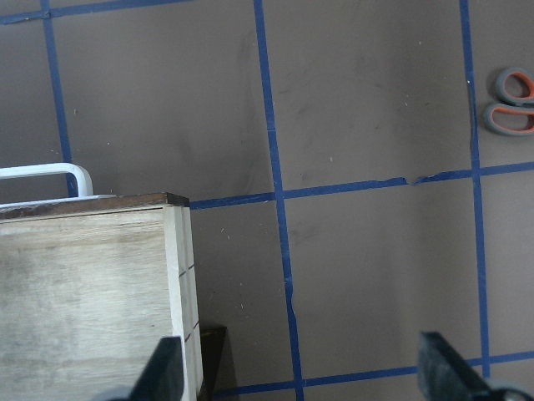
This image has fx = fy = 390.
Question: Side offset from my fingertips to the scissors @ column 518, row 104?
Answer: Right by 276 millimetres

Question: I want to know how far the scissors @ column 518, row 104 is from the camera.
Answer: 449 millimetres

